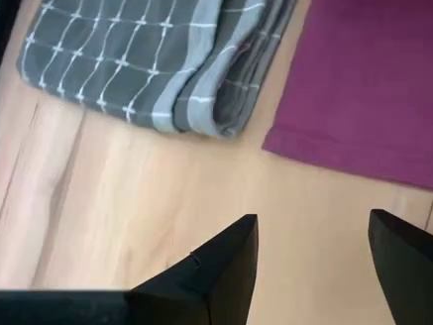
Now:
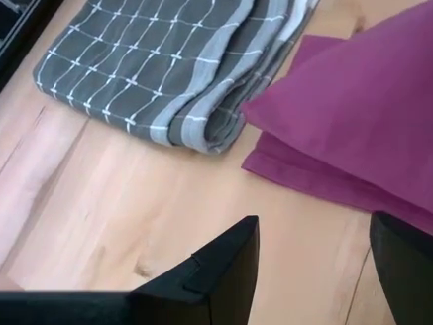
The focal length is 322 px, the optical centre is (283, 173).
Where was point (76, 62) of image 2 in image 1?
[58, 48]
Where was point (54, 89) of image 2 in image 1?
[42, 83]
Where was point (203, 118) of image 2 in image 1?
[209, 98]
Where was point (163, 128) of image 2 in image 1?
[167, 114]
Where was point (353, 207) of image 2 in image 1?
[399, 183]
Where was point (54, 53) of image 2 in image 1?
[32, 40]
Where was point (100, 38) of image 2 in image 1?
[78, 14]
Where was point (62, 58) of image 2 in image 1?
[43, 45]
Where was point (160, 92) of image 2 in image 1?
[155, 70]
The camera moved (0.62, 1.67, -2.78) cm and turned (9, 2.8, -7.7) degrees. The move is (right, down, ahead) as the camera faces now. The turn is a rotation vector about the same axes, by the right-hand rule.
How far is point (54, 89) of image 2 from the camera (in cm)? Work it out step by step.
Same point in image 1: (42, 83)
Lens distortion: small
Without the rotation = (42, 83) rotated by (-9, -2.8, 7.7) degrees = (38, 101)
Disparity in x = 38 - 54 = -16 px
Pixels from centre = 38 - 283 = -245 px
Depth = (focal length * move right - pixels from centre * move ahead) / disparity = (322 * 0.62 - (-245) * (-2.78)) / (-16) = (199.64 - 681.1) / (-16) = -481.46 / (-16) = 30.1 cm
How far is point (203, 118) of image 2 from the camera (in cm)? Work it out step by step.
Same point in image 1: (209, 98)
Lens distortion: small
Without the rotation = (209, 98) rotated by (-9, -2.8, 7.7) degrees = (202, 139)
Disparity in y = 139 - 118 = 21 px
Pixels from centre = 139 - 173 = -34 px
Depth = (focal length * move down - pixels from centre * move ahead) / disparity = (322 * 1.67 - (-34) * (-2.78)) / 21 = (537.74 - 94.52) / 21 = 443.22 / 21 = 21.1 cm
